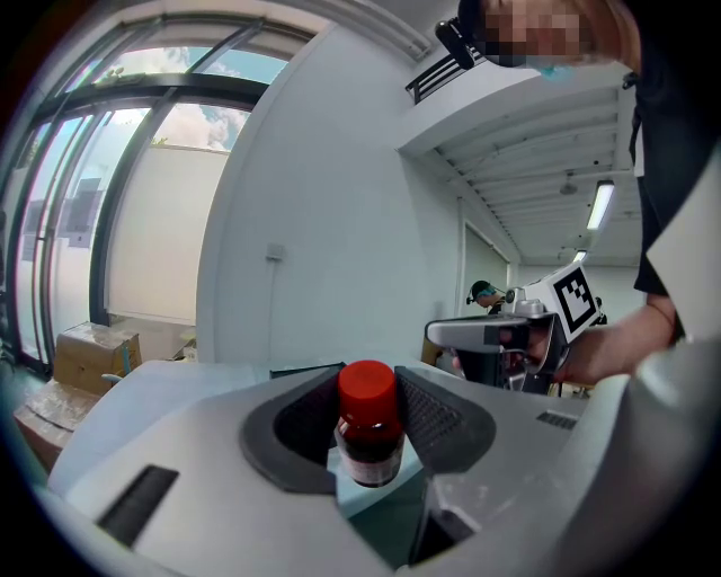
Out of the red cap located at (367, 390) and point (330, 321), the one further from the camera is point (330, 321).
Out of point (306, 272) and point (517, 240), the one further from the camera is point (517, 240).
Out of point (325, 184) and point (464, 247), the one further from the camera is point (464, 247).
